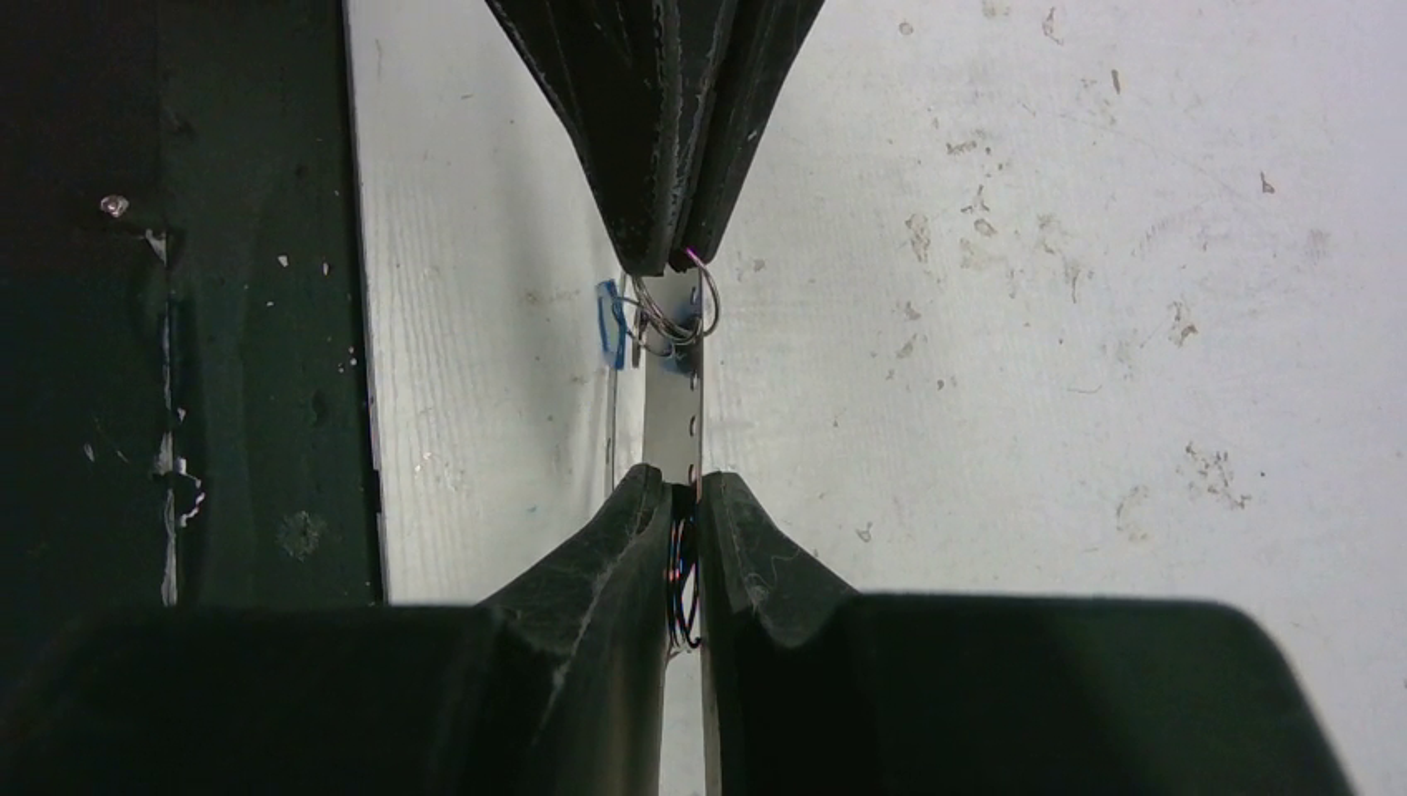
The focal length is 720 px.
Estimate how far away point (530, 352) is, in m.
0.273
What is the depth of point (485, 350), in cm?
27.0
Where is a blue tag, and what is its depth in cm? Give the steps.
Position in the image: (608, 297)
Edge pixels: (605, 280), (619, 369)
Apparent size = √((619 - 605)² + (369 - 280)²) = 90 px
Actual size ≈ 3.6 cm
Depth = focal length · actual size / apparent size = 720 · 3.6 / 90 = 28.8 cm
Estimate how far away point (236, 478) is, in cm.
24.7
